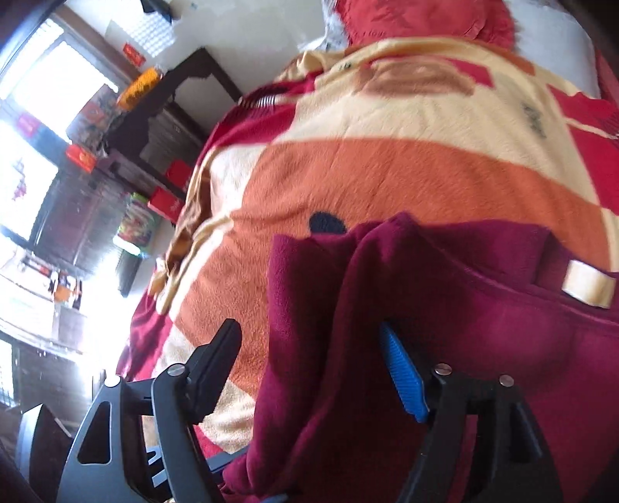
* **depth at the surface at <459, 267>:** 10 cm
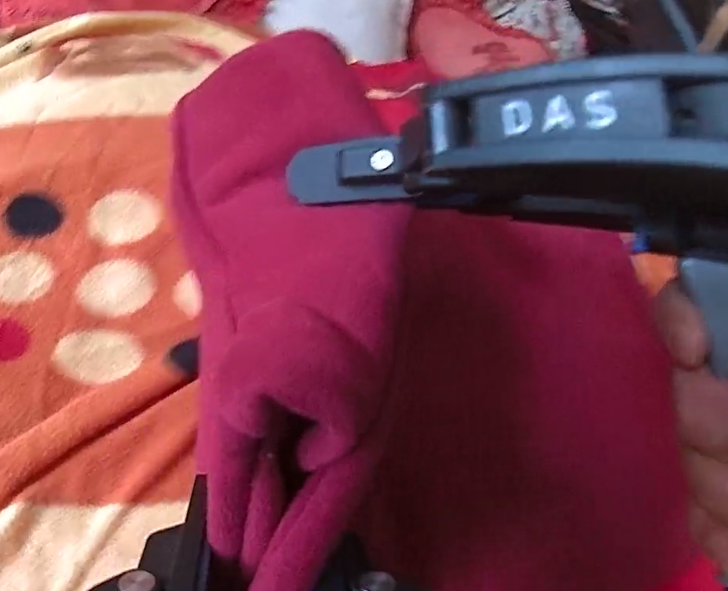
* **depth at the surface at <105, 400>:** 18 cm
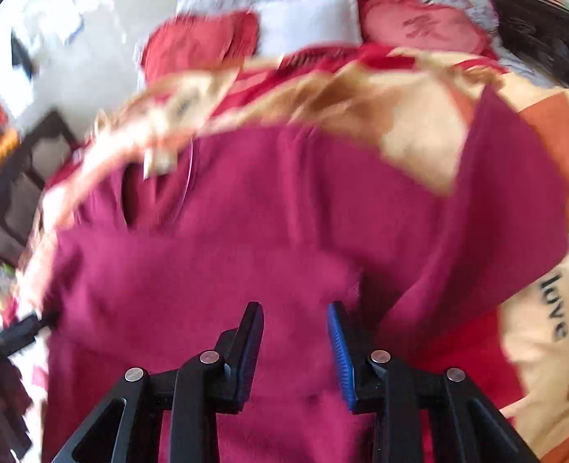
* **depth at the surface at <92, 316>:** 18 cm
